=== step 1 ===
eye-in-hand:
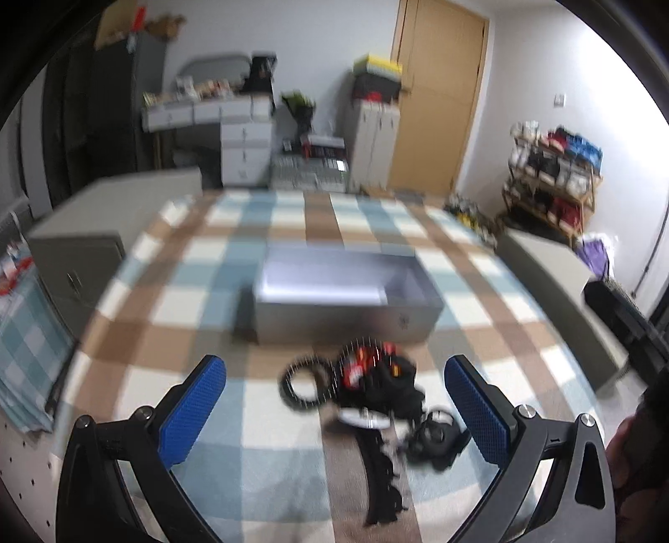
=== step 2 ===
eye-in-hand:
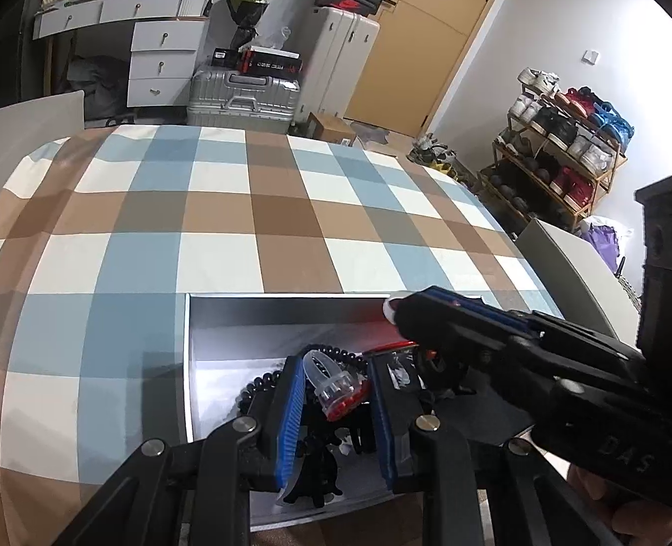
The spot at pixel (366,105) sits 1.99 meters from the camera.
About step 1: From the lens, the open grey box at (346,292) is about 0.33 meters away.
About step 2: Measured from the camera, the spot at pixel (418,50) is 1.70 meters away.
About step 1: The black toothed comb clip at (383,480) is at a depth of 0.15 meters.
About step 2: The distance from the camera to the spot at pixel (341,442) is 0.14 meters.
